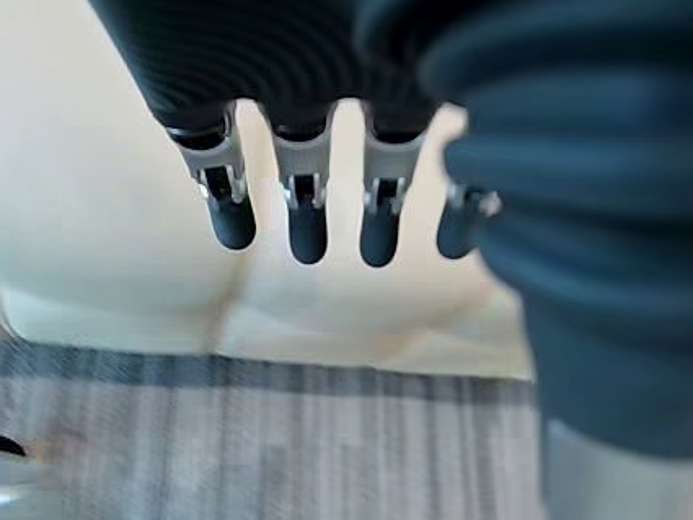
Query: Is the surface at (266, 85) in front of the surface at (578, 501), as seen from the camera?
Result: no
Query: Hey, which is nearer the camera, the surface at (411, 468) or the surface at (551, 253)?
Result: the surface at (551, 253)
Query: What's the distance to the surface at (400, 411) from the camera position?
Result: 0.718 m
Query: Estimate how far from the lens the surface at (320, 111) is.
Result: 0.106 m
